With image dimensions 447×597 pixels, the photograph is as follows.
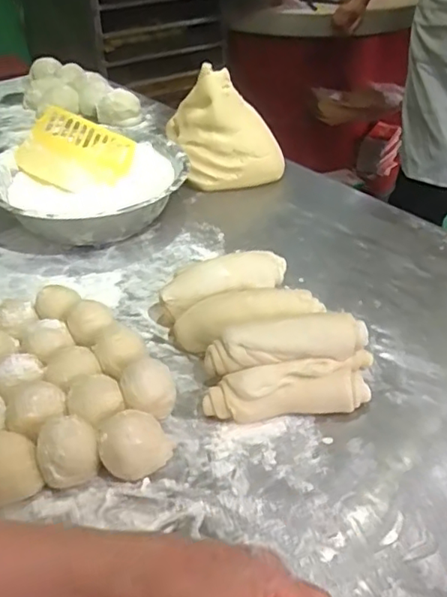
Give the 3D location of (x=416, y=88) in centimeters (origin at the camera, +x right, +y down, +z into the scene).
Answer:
(61.2, -66.6, 184.1)

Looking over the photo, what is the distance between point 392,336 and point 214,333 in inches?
8.25

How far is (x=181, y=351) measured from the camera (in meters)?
0.645

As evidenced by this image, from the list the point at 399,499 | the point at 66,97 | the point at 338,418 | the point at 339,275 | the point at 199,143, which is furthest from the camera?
the point at 66,97

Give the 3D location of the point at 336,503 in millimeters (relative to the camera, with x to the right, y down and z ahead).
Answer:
(94, 171, 506)

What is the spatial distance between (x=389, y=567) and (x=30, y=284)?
0.527m

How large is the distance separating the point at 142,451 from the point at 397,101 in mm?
2141

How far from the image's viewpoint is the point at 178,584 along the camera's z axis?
0.319 metres

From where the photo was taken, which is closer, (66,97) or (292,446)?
(292,446)

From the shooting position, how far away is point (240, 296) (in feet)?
2.055

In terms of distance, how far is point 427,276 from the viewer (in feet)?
2.506

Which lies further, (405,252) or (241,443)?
(405,252)

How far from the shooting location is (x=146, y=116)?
118.5cm

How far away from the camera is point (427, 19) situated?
5.529ft

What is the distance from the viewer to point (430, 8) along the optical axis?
165.8 cm

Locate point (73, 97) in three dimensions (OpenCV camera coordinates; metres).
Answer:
(-0.324, -0.434, 1.256)

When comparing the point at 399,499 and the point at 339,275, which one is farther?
the point at 339,275

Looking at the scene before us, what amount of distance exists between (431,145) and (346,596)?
167.9 centimetres

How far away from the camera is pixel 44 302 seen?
0.643 metres

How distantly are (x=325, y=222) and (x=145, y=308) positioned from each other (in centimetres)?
30.6

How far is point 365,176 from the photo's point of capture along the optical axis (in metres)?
2.522

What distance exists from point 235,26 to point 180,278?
1642mm

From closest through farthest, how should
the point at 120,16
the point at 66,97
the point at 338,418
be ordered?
the point at 338,418 < the point at 66,97 < the point at 120,16
